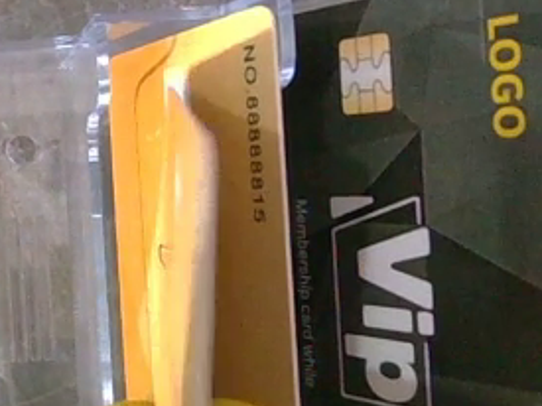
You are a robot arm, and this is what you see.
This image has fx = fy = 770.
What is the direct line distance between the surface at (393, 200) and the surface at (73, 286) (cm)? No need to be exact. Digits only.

11

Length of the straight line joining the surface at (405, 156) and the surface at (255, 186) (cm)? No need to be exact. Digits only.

2

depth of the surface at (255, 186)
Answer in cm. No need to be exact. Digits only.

11

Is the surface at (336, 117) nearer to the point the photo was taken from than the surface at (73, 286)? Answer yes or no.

Yes

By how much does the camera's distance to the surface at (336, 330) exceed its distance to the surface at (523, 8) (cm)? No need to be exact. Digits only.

2

